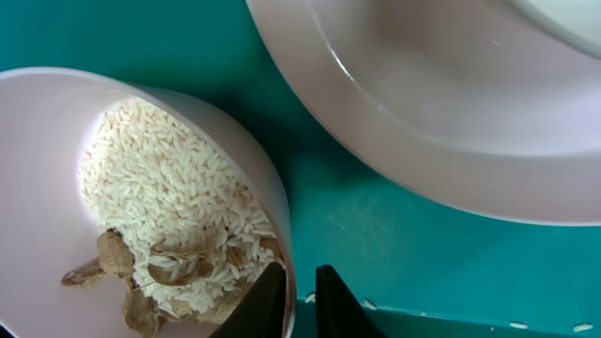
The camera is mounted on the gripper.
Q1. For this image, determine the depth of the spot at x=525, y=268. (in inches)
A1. approx. 4.8 in

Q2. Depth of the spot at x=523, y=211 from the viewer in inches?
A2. approx. 3.6 in

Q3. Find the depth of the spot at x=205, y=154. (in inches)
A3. approx. 4.2 in

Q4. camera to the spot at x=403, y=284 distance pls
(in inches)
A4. approx. 5.3 in

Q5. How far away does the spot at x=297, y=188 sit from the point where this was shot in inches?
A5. approx. 5.0 in

